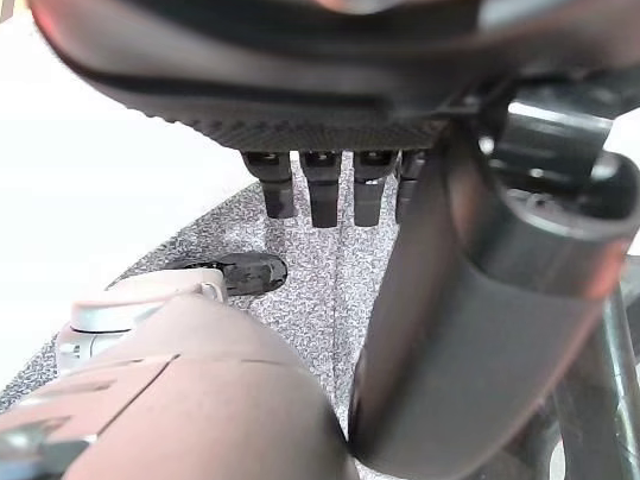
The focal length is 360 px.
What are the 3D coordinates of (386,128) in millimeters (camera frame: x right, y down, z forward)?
(13, -21, 67)

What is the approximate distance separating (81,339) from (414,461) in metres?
0.240

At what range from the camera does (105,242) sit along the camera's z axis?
0.582 m

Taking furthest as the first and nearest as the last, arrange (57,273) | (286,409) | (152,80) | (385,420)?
1. (57,273)
2. (286,409)
3. (385,420)
4. (152,80)

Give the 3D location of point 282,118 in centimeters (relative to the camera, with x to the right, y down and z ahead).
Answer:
(-0.7, -2.3, 7.0)

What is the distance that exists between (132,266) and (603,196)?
63.3cm

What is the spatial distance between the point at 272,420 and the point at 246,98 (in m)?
0.084

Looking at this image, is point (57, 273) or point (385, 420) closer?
point (385, 420)

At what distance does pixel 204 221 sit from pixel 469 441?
22.95 inches

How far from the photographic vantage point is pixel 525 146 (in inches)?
2.02

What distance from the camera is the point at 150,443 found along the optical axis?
0.084m

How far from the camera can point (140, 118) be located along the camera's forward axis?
59.7 centimetres

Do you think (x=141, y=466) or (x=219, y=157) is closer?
(x=141, y=466)

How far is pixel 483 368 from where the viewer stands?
64 mm

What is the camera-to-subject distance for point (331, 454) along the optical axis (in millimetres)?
99

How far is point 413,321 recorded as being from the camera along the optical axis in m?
0.067

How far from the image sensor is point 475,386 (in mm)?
68

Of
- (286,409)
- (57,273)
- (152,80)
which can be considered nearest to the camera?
(152,80)

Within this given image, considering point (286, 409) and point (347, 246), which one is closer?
point (286, 409)

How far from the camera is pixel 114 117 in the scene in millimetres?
591

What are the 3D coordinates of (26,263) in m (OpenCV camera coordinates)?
(-0.421, 0.034, 0.562)

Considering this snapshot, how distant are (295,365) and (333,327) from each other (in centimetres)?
51.7
